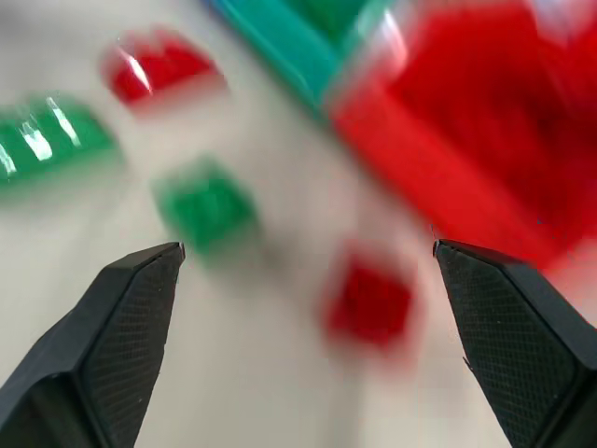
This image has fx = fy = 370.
I need to know if the spot at pixel x=485, y=347 is closer than 0.1 m to the camera. (yes/no)
Answer: yes
Now find how far the spot at pixel x=166, y=316 is from the small red block at x=368, y=299. Use metres. Round it.
Answer: Around 0.09 m.
How far is it from the spot at pixel x=187, y=91 over to the spot at pixel x=336, y=325? Use metres. Round it.
Answer: I'd say 0.17 m.
camera to the small red block at x=368, y=299 distance pls
Use metres. Round it.
Answer: Depth: 0.16 m.
What's the camera depth reading for the spot at pixel x=163, y=57? Use metres. Round it.
Answer: Looks like 0.22 m.
Range to the spot at pixel x=166, y=316? Use metres. Round it.
Answer: Maybe 0.09 m.
Find the distance between the spot at pixel x=336, y=325 and the camera. Use metres. Round it.
Answer: It's 0.15 m away.
